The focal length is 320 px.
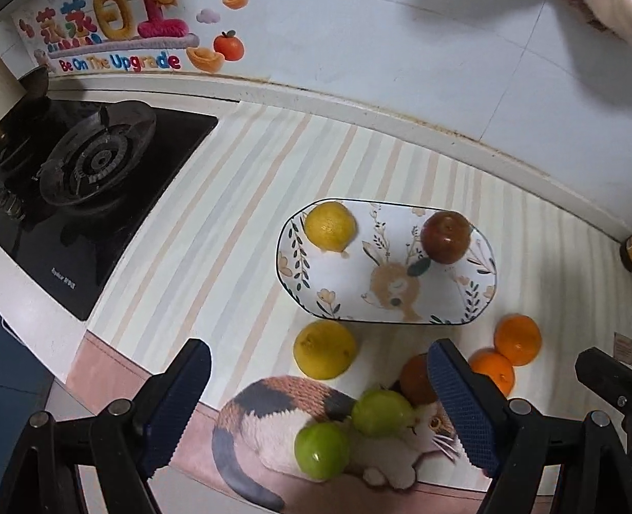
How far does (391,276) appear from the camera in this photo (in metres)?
0.38

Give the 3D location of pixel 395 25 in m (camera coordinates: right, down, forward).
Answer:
(0.105, -0.306, 0.327)

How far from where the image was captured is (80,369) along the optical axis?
31.4 cm

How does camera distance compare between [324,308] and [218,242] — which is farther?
[218,242]

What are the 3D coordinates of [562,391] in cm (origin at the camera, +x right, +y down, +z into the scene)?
(34.5, 19.0, 31.1)

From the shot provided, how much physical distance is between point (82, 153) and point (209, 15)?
334 millimetres

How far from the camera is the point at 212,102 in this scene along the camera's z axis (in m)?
0.53

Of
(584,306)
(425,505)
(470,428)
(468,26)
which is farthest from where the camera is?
(584,306)

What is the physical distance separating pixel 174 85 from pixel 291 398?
2.008ft

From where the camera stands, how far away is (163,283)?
37.3 centimetres

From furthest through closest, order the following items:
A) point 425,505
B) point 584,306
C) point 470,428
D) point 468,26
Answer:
1. point 584,306
2. point 468,26
3. point 425,505
4. point 470,428

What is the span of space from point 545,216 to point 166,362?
615mm

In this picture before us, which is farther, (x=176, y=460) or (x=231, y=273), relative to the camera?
(x=231, y=273)

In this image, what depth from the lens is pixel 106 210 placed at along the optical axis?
415 mm

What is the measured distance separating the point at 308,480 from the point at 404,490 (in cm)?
10.9

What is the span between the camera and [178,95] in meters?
0.55

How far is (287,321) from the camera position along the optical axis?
0.36m

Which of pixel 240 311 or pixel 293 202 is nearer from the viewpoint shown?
pixel 240 311

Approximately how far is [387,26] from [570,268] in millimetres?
466

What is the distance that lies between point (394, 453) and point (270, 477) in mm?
138

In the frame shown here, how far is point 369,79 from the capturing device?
0.42m

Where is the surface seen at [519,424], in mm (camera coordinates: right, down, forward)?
(52, 43, 60)

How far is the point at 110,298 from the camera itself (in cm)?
36.0
